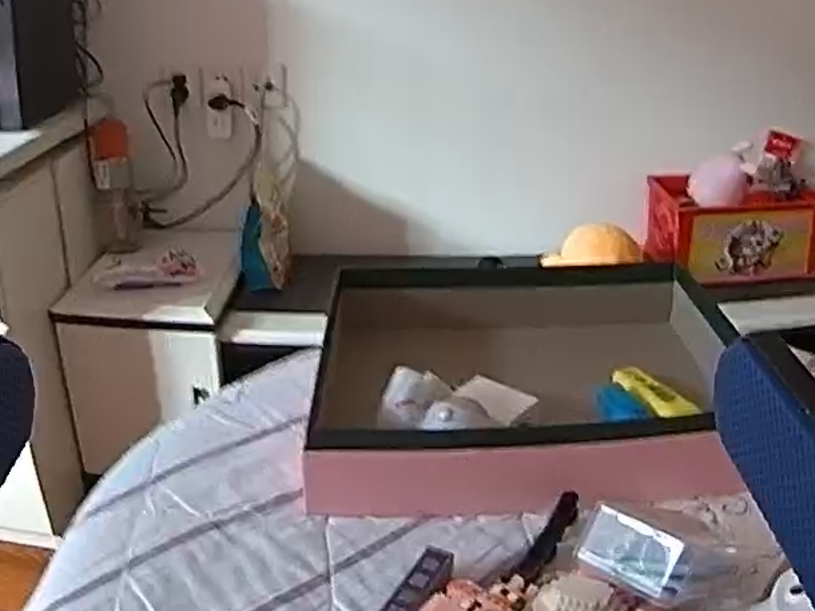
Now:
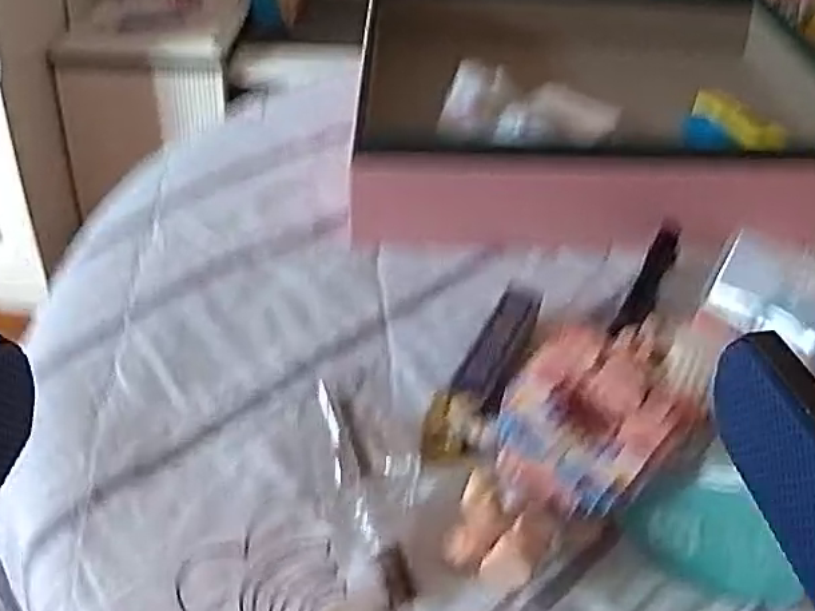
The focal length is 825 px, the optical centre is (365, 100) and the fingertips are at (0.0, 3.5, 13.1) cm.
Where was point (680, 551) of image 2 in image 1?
out of view
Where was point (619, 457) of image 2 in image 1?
out of view
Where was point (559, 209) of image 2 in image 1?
[478, 481]
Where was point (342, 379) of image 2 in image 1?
out of view
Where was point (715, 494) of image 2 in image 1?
out of view
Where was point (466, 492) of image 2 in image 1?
out of view
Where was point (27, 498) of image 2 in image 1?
out of view
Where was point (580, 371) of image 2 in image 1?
out of view
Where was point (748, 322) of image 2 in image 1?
[612, 571]
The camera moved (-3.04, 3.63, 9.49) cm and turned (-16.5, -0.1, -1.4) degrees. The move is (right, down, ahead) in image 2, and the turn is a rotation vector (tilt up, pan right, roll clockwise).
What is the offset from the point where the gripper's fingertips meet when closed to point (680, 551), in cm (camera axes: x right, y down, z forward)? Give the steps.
Same point in image 1: out of view, so can't triangulate
Depth: about 21.4 cm
Right of the camera: about 9.8 cm
Down from the camera: about 14.0 cm
From the fingertips = (right, down, depth) - fingertips = (9.8, 14.0, 21.4) - (0.0, 3.5, 13.1) = (9.8, 10.5, 8.3) cm
Between the fingers? no
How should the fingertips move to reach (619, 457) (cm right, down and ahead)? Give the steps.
Same point in image 1: out of view, so can't triangulate
Depth: about 20.8 cm
Right of the camera: about 7.1 cm
Down from the camera: about 10.0 cm
From the fingertips = (right, down, depth) - fingertips = (7.1, 10.0, 20.8) - (0.0, 3.5, 13.1) = (7.1, 6.5, 7.7) cm
Between the fingers? no
